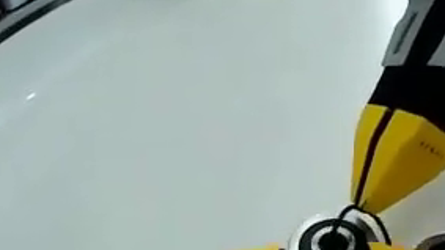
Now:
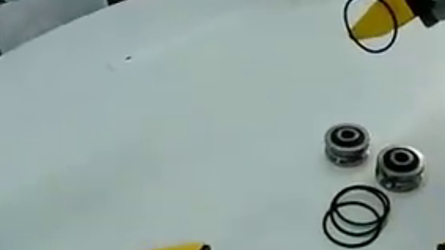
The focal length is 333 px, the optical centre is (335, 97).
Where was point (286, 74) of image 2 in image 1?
[189, 113]
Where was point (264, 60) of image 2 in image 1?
[154, 94]
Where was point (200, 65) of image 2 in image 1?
[68, 121]
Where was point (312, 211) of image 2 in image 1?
out of view
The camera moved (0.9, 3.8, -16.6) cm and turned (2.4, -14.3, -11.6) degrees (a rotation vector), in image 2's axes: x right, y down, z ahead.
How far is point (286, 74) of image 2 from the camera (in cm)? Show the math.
In image 1: (189, 113)
Lens distortion: too large to triangulate
Depth by eye ≈ 45.0 cm
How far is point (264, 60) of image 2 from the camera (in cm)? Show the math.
In image 1: (154, 94)
Lens distortion: too large to triangulate
Depth by eye ≈ 48.8 cm
